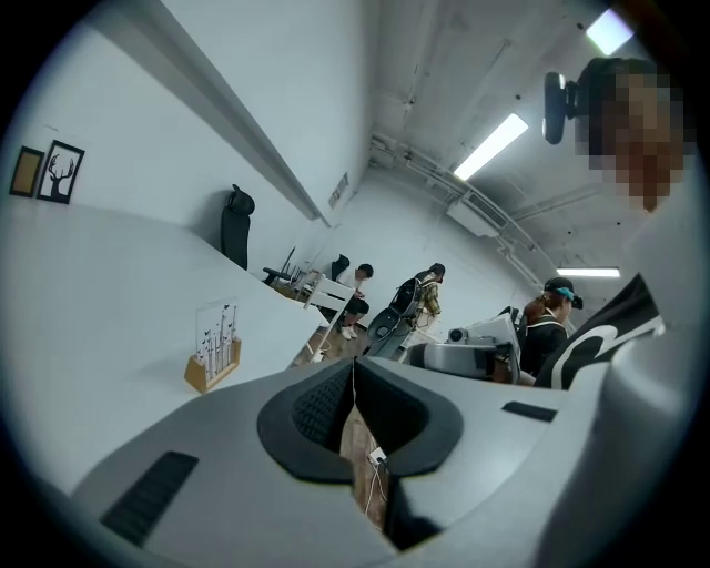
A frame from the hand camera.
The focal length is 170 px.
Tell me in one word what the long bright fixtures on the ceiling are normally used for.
Lighting
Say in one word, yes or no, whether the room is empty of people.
No
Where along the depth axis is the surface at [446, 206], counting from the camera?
Approx. 8.8 feet.
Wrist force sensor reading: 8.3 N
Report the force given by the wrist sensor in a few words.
8.3 N
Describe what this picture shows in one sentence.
A tilted fisheye view past a grey and black gripper shows a white-walled room with several people, a clear panel in a wooden stand on a white surface, framed pictures and bright ceiling lights.
